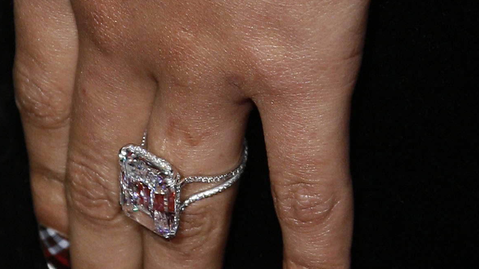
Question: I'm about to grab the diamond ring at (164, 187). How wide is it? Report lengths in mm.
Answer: 21 millimetres

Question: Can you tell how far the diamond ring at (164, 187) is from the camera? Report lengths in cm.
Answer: 41.3 centimetres

